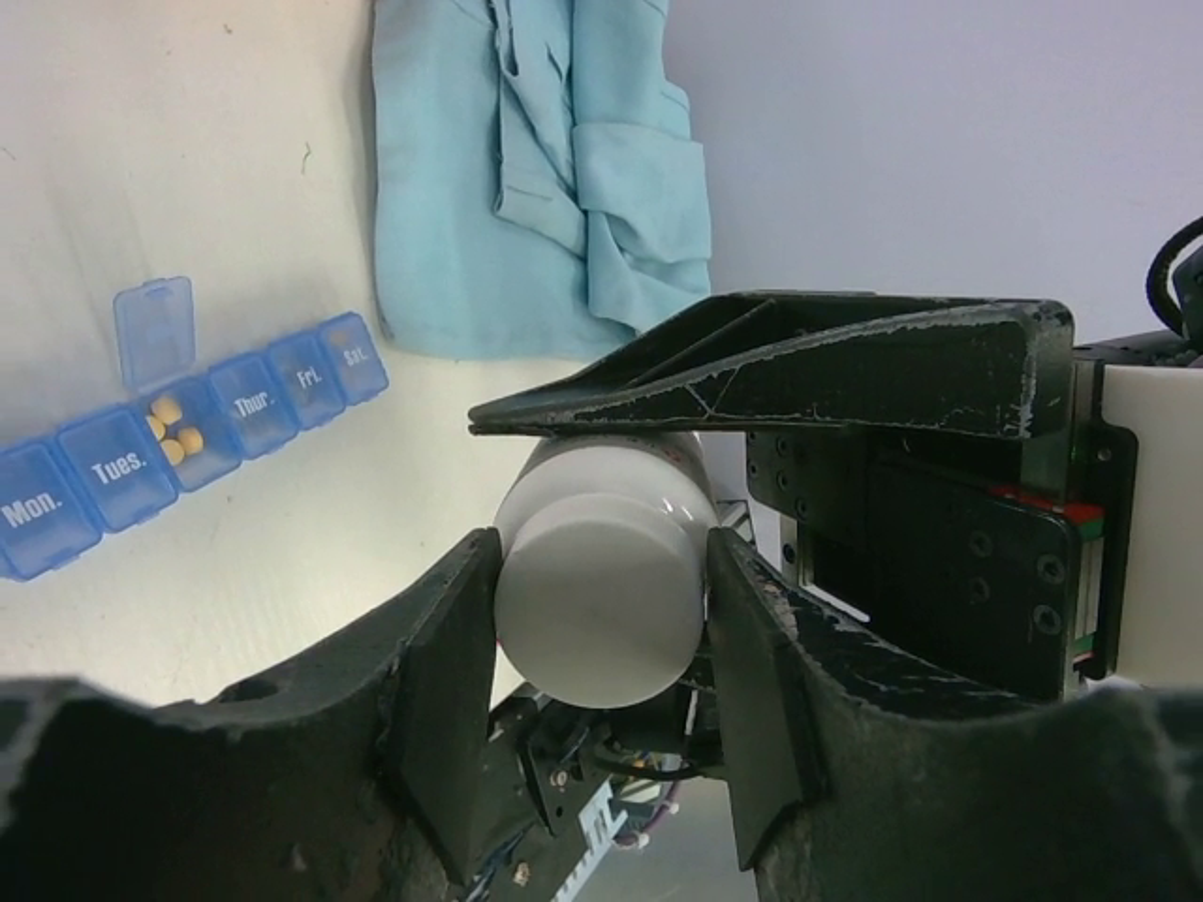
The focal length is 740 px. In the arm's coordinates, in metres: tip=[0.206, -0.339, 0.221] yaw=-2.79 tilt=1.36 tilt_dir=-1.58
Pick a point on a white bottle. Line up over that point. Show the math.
White bottle: at (604, 521)
Spot straight below the gripper: (601, 544)
Offset right in the image ~ -0.017 m
Offset up in the image ~ 0.001 m
Image right, in the arm's axes = (cos(yaw), sin(yaw)) = (cos(-2.79), sin(-2.79)) = (-0.939, -0.344)
Image up, in the arm's axes = (-sin(yaw), cos(yaw)) = (0.344, -0.939)
Move = offset right * image right + offset up * image up = -0.017 * (-0.939, -0.344) + 0.001 * (0.344, -0.939) = (0.016, 0.005) m
Target = tip + move = (0.206, -0.339) + (0.016, 0.005) = (0.222, -0.334) m
Length of the move = sqrt(0.016**2 + 0.005**2) = 0.017 m
Already lined up (within 0.02 m)? 0.017 < 0.02, so yes
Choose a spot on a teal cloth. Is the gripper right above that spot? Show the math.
Teal cloth: at (546, 211)
Spot straight below the gripper: (601, 544)
Offset right in the image ~ 0.215 m (measured in the arm's xy plane; from this camera angle, the point appears left of the landing spot)
Offset up in the image ~ 0.265 m
Image right, in the arm's axes = (cos(yaw), sin(yaw)) = (cos(-2.79), sin(-2.79)) = (-0.939, -0.344)
Image up, in the arm's axes = (-sin(yaw), cos(yaw)) = (0.344, -0.939)
Move = offset right * image right + offset up * image up = 0.215 * (-0.939, -0.344) + 0.265 * (0.344, -0.939) = (-0.111, -0.323) m
Target = tip + move = (0.206, -0.339) + (-0.111, -0.323) = (0.095, -0.662) m
Length of the move = sqrt((-0.111)**2 + (-0.323)**2) = 0.342 m
Lined up (within 0.02 m)? 0.342 >= 0.02, so no
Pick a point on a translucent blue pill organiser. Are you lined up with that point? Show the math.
Translucent blue pill organiser: at (89, 480)
Spot straight below the gripper: (601, 544)
Offset right in the image ~ -0.019 m
Offset up in the image ~ 0.035 m
Image right, in the arm's axes = (cos(yaw), sin(yaw)) = (cos(-2.79), sin(-2.79)) = (-0.939, -0.344)
Image up, in the arm's axes = (-sin(yaw), cos(yaw)) = (0.344, -0.939)
Move = offset right * image right + offset up * image up = -0.019 * (-0.939, -0.344) + 0.035 * (0.344, -0.939) = (0.030, -0.026) m
Target = tip + move = (0.206, -0.339) + (0.030, -0.026) = (0.236, -0.365) m
Length of the move = sqrt(0.030**2 + (-0.026)**2) = 0.040 m
Lined up (within 0.02 m)? 0.040 >= 0.02, so no
